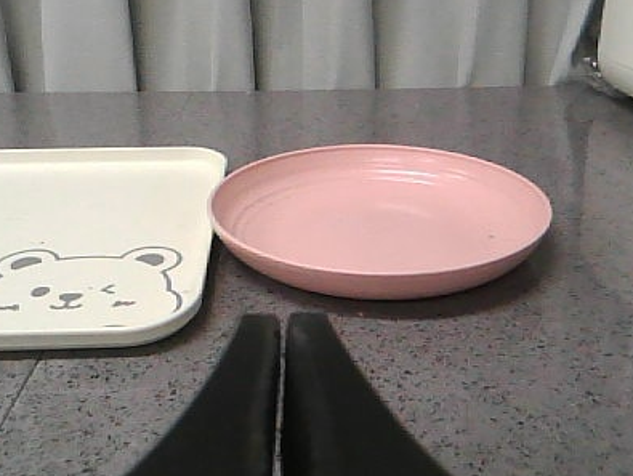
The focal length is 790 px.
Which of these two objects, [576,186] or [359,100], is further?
[359,100]

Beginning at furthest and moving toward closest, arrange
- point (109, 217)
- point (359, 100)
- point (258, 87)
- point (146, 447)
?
point (258, 87), point (359, 100), point (109, 217), point (146, 447)

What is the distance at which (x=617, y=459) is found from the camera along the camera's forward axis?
0.309m

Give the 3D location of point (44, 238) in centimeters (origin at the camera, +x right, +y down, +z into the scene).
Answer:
(-16.4, 0.0, 47.7)

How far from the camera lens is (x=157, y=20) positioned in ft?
2.708

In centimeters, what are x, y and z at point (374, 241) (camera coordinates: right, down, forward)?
(3.3, 0.2, 46.7)

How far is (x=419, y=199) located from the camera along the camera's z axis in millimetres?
519

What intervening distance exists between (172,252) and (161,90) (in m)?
0.433

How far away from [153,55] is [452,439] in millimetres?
631

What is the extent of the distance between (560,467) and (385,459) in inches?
9.66

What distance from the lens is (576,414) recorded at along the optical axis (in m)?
0.333

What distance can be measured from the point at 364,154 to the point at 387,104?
0.244 metres

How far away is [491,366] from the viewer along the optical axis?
14.29 inches

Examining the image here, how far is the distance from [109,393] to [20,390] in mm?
39

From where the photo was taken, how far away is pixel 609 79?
75.3 centimetres

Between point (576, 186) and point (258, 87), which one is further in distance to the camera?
point (258, 87)

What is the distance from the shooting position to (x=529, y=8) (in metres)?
0.822

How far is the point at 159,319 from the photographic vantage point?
366mm

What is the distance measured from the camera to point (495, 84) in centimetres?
84.5

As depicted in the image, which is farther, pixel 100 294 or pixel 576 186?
pixel 576 186

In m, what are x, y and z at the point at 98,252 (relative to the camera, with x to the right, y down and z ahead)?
(-0.126, 0.008, 0.458)

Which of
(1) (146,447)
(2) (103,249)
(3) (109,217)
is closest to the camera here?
(1) (146,447)

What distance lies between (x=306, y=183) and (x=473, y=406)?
0.772 feet
